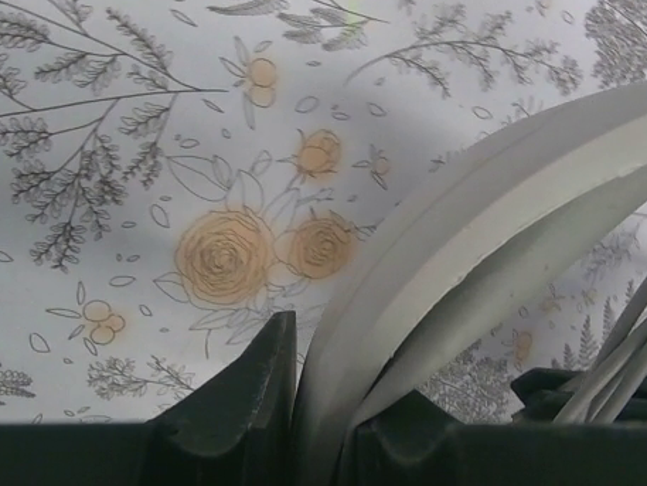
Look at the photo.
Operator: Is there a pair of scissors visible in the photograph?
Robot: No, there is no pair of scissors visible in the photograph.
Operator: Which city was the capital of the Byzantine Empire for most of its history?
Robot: Constantinople was the capital of the Byzantine Empire for most of its history.
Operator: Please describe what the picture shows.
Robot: The picture shows dark gripper fingers at a curved white band above a pale surface printed with orange flowers and grey foliage, with some light-coloured cables at the right edge.
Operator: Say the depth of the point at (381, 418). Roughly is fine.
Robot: 3in
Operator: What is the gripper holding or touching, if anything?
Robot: A curved, white, band-like object
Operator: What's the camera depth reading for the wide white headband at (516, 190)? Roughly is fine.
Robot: 3in
